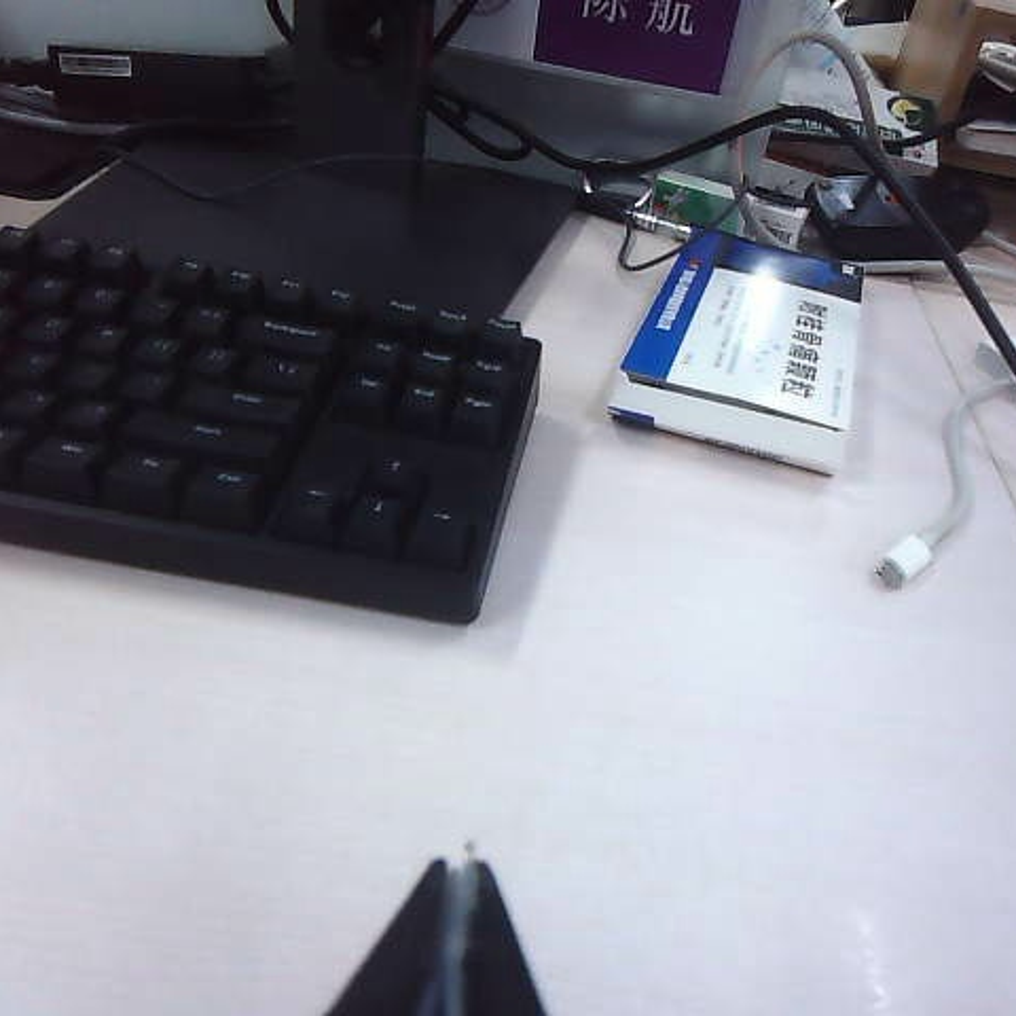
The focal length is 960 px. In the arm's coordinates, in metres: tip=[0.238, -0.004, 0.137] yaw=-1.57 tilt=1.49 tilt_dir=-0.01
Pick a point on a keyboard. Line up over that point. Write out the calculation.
Keyboard: at (176, 403)
Going straight down, the gripper lands: below the image
Error right in the image ~ -0.108 m
Error up in the image ~ 0.221 m
Image right, in the arm's axes = (cos(yaw), sin(yaw)) = (cos(-1.57), sin(-1.57)) = (0.001, -1.000)
Image up, in the arm's axes = (-sin(yaw), cos(yaw)) = (1.000, 0.001)
Move = error right * image right + error up * image up = -0.108 * (0.001, -1.000) + 0.221 * (1.000, 0.001) = (0.221, 0.108) m
Goal = tip + move = (0.238, -0.004) + (0.221, 0.108) = (0.459, 0.104) m
Distance to move = sqrt(0.221**2 + 0.108**2) = 0.246 m
Already lined up (within 0.02 m)? 0.246 >= 0.02, so no
